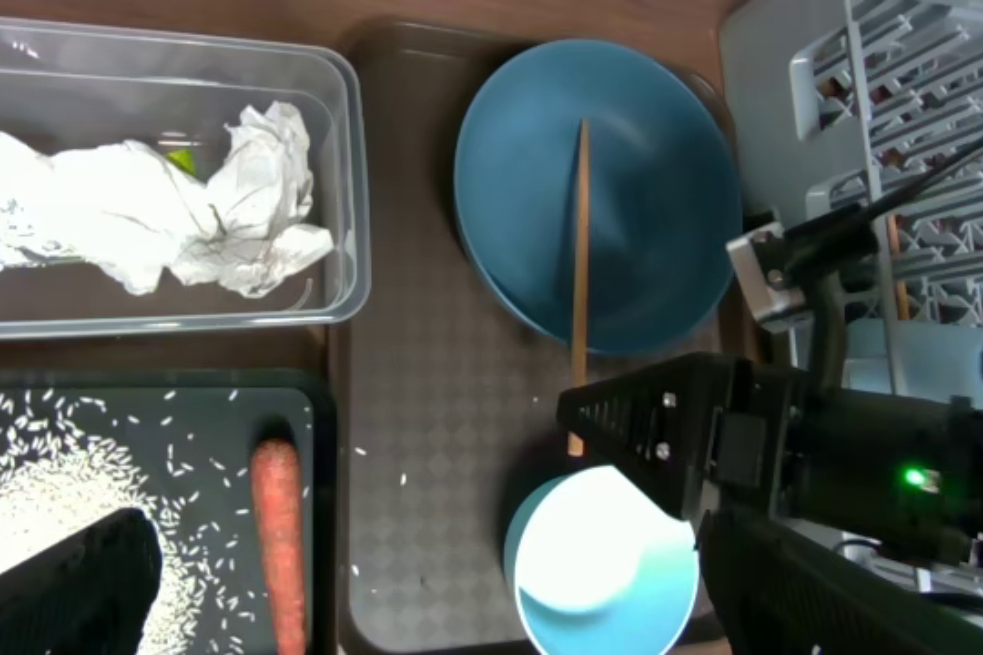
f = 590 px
* **wrist-cam gripper alignment to the light blue cup:** 11.7 centimeters to the right and 23.4 centimeters down
